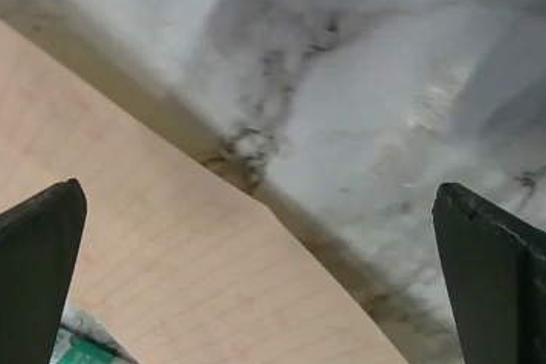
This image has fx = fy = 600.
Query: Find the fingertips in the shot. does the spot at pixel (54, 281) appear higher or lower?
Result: lower
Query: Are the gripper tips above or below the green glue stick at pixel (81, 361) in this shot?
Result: above
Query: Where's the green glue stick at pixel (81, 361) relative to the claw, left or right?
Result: left
